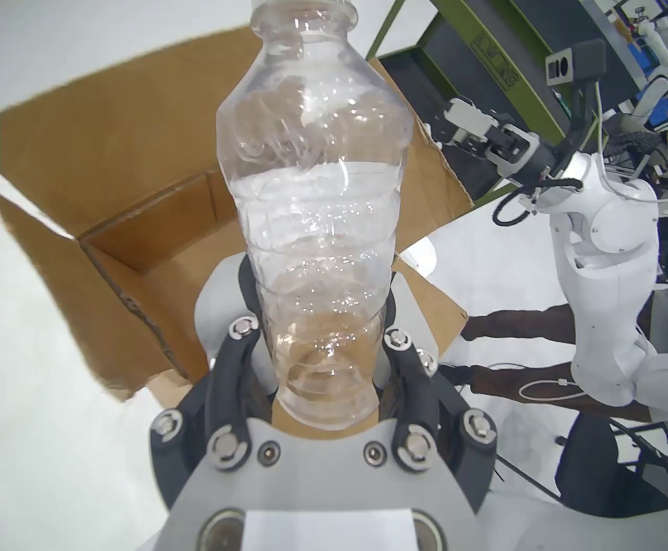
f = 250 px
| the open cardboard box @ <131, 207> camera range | 273 mm |
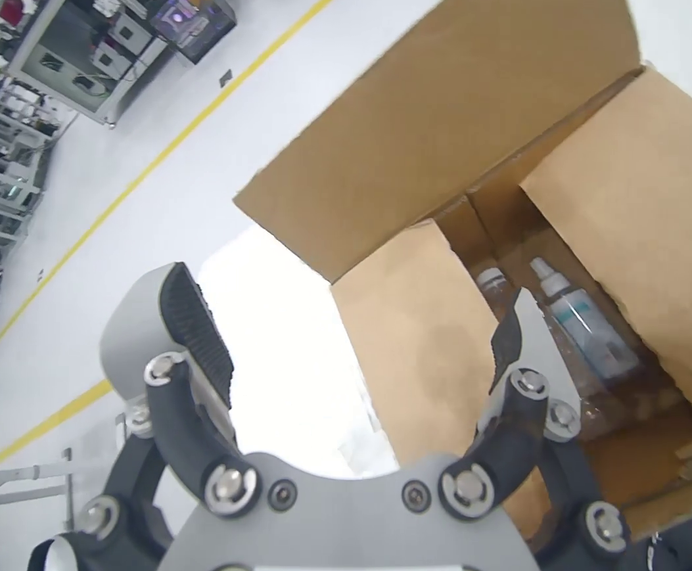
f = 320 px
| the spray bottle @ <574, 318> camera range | 315 mm |
